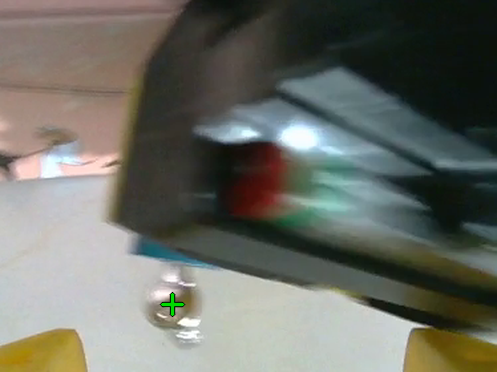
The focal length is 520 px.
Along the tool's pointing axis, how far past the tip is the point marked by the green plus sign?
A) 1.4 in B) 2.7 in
B
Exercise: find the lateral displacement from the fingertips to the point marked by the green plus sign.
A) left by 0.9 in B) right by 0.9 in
A
